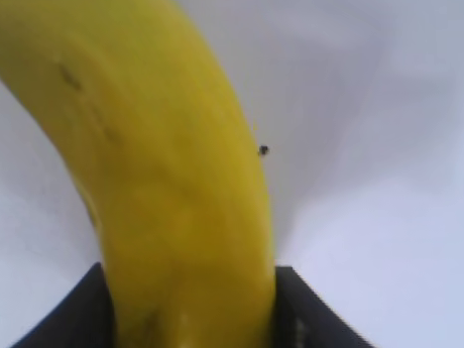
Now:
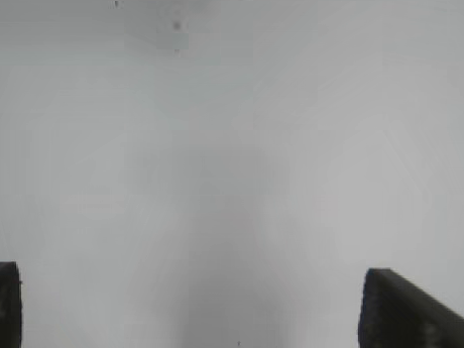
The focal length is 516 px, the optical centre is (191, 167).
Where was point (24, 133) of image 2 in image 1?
out of view
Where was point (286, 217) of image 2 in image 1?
out of view
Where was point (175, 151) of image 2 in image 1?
out of view
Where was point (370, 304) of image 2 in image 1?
on the gripper
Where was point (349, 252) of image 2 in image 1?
out of view
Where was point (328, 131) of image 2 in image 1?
out of view
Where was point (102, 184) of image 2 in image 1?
out of view
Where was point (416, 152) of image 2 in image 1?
out of view
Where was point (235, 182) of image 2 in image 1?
out of view
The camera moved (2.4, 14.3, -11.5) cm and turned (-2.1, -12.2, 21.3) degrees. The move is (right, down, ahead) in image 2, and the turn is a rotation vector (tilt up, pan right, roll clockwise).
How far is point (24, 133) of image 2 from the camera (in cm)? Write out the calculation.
Same point in image 1: out of view, so can't triangulate
Depth by eye ≈ 28.7 cm
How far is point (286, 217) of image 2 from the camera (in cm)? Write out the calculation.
Same point in image 1: out of view, so can't triangulate
Depth by eye ≈ 28.9 cm
